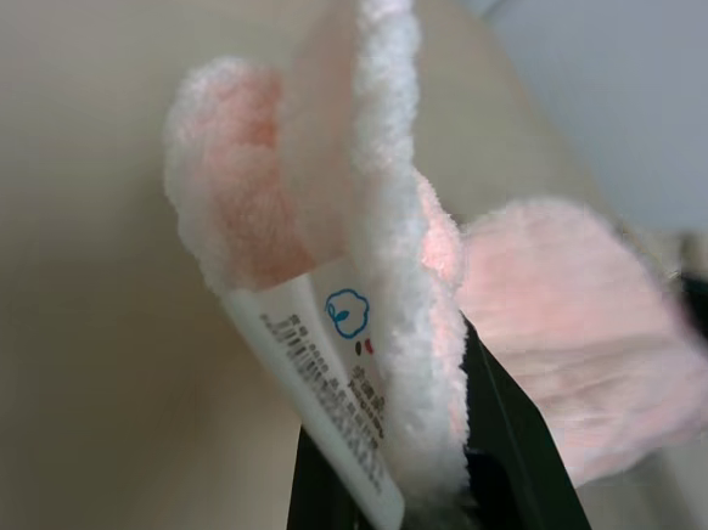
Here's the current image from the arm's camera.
<question>How far off is the point at column 535, row 450 from whoever took this picture? No need to be exact.</question>
<answer>approx. 62 mm</answer>
<question>How far off is the point at column 415, row 340 from whoever took this picture? No need to be exact.</question>
<answer>approx. 60 mm</answer>
<question>How far off is the point at column 504, row 387 from whoever took this picture? No need to be exact.</question>
<answer>approx. 69 mm</answer>
<question>How far off is the point at column 498, row 458 from whoever took this picture? No need to be exact.</question>
<answer>approx. 59 mm</answer>
<question>How far off is the point at column 529, row 450 from whoever took this picture? No need to be exact.</question>
<answer>approx. 62 mm</answer>
